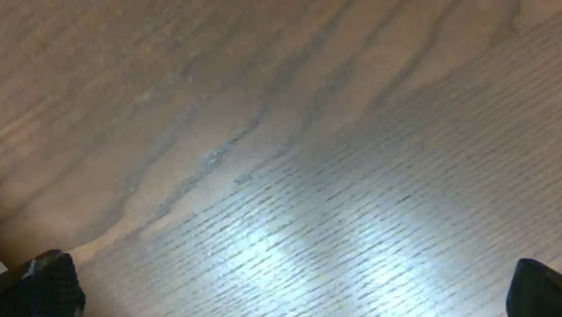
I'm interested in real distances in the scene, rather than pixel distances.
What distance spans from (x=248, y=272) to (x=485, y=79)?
0.165m

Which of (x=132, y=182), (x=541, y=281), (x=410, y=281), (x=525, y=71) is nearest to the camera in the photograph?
(x=541, y=281)

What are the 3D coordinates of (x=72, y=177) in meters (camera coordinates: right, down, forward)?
(-0.111, 0.010, 0.242)

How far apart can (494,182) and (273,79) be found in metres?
0.130

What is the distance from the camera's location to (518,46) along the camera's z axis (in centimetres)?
21.2

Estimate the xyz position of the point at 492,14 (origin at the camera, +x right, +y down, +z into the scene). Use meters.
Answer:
(0.100, -0.068, 0.206)

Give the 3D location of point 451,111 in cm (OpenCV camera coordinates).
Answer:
(8.7, -2.4, 22.5)

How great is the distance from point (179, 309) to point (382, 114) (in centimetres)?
16.6

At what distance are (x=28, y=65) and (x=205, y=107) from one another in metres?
0.089

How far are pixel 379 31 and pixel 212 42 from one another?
80 mm

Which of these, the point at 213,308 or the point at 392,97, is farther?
the point at 213,308

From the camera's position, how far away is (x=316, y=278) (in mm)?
265

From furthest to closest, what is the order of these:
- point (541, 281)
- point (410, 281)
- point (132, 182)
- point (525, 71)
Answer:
point (410, 281)
point (132, 182)
point (525, 71)
point (541, 281)

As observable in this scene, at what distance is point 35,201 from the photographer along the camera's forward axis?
0.811 ft

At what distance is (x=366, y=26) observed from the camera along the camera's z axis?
209mm

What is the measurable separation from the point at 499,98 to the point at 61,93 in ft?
0.720

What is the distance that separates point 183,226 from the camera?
253mm

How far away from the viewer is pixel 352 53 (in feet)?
0.703

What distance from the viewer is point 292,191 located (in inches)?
9.58

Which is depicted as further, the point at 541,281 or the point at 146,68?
the point at 146,68

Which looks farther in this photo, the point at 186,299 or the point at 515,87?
the point at 186,299

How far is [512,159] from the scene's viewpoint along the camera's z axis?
0.769 feet

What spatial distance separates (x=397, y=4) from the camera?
0.673 feet
